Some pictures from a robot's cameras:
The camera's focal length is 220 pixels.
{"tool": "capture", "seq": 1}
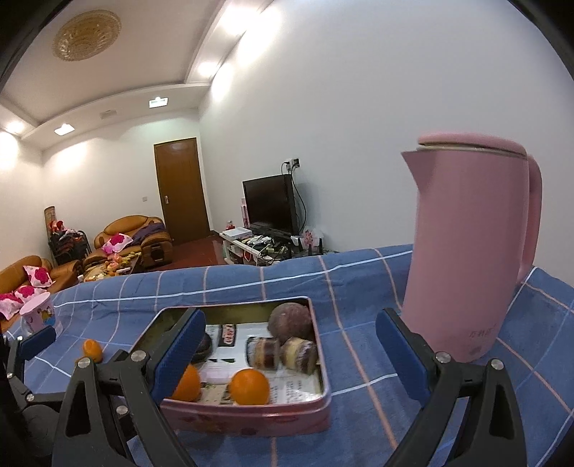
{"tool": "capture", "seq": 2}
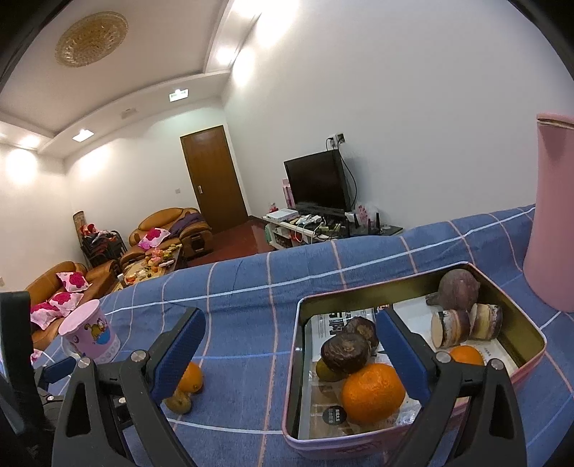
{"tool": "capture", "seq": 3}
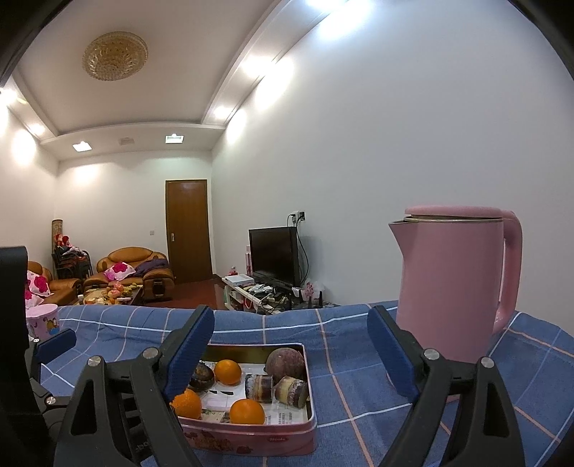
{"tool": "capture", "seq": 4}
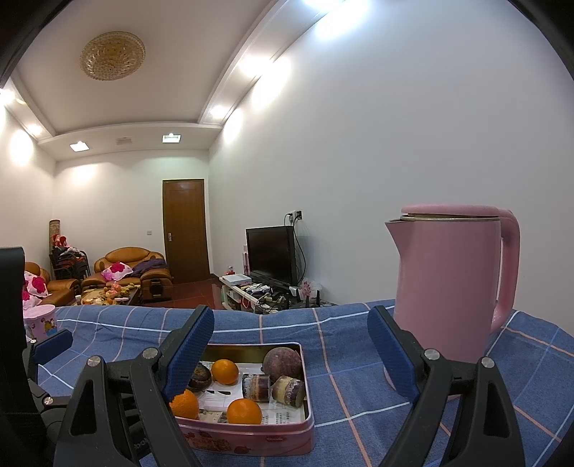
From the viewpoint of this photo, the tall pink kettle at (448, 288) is 0.16 m away.
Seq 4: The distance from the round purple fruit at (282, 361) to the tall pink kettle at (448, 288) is 0.20 m.
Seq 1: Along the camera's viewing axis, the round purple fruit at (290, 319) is 0.23 m out.
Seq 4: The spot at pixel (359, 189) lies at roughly 1.23 m from the camera.
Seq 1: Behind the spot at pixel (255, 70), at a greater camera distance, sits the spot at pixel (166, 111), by 1.64 m.
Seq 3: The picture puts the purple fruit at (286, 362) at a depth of 0.24 m.
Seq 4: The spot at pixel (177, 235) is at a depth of 4.02 m.
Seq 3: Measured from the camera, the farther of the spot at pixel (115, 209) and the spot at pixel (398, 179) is the spot at pixel (115, 209).
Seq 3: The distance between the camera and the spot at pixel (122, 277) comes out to 2.65 m.
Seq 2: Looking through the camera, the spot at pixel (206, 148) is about 3.83 m away.
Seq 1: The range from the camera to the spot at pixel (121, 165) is 3.10 m.
